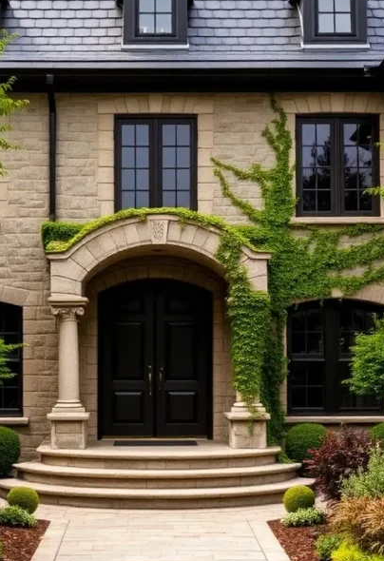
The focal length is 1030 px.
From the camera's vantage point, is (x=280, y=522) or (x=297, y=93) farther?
(x=297, y=93)

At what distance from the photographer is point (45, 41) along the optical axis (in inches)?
672

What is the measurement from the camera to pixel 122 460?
15198 mm

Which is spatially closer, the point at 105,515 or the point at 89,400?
the point at 105,515

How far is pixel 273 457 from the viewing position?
15.9 m

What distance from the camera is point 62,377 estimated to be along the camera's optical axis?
52.0 ft

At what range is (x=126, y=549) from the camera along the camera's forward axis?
38.4ft

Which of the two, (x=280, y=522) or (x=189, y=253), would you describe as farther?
(x=189, y=253)

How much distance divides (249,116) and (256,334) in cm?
365

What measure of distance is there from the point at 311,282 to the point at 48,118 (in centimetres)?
505

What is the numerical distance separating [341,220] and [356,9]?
3578 mm

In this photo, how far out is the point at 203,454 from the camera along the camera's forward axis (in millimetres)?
15291

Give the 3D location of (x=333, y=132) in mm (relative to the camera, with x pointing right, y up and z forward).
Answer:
(2336, 2449, 17082)

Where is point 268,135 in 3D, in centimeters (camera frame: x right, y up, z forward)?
(125, 238, 1687)

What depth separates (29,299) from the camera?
16.6 m

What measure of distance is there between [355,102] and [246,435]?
18.7ft

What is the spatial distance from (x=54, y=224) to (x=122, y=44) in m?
3.37

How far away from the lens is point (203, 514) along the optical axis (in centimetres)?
1406

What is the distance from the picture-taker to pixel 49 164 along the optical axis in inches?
656

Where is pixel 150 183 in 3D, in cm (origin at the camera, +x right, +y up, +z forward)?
(-68, 159, 1694)

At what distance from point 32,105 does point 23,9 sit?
6.41 ft
